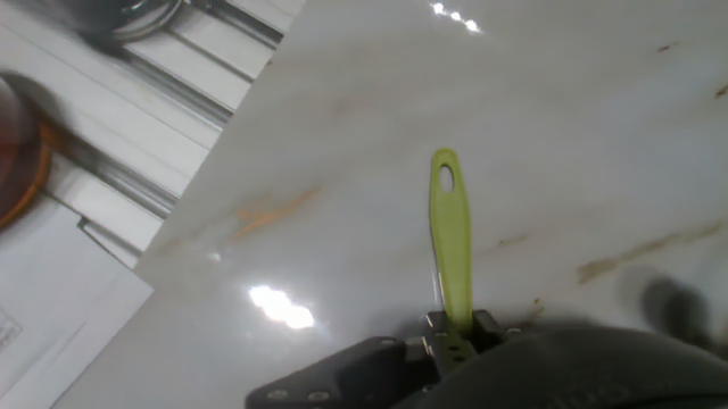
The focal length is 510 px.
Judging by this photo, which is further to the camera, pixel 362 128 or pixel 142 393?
pixel 362 128

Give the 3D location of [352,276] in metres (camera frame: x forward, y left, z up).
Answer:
(0.218, 0.008, -0.030)

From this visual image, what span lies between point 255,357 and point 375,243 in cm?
6.8

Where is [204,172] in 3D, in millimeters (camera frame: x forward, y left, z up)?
(225, 73, 15)

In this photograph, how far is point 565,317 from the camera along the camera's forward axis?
0.22 metres

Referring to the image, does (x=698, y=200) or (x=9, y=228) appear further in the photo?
(x=698, y=200)

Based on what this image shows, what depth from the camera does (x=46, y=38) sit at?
0.770ft

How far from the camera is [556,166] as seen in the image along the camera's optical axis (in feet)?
0.77

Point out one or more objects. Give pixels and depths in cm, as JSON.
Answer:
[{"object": "table", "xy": [569, 135], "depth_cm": 23.9}, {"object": "pale green handle", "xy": [448, 232], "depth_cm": 21.6}]

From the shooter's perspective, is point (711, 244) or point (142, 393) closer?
point (142, 393)

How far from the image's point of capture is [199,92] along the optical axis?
0.23m

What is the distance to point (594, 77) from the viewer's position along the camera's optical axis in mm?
246

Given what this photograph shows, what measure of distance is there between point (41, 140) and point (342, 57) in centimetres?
13.5

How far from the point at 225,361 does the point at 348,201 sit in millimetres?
83

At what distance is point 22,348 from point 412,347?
16.1cm

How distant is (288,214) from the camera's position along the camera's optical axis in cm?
22.3

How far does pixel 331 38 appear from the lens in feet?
0.80

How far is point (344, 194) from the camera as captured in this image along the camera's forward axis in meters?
0.23
